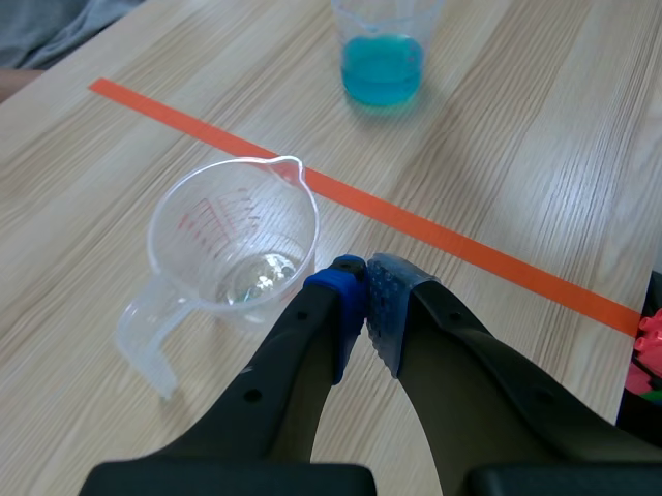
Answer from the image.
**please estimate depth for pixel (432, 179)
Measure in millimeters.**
Its depth is about 341 mm.

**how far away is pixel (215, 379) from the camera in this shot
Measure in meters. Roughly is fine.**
Depth: 0.27 m.

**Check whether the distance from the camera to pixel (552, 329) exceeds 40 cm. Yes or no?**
No.

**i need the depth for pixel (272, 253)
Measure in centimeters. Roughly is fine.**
Roughly 31 cm from the viewpoint.

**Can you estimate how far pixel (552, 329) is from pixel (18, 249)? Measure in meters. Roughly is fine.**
Close to 0.41 m.

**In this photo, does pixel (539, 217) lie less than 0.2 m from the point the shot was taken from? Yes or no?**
No.

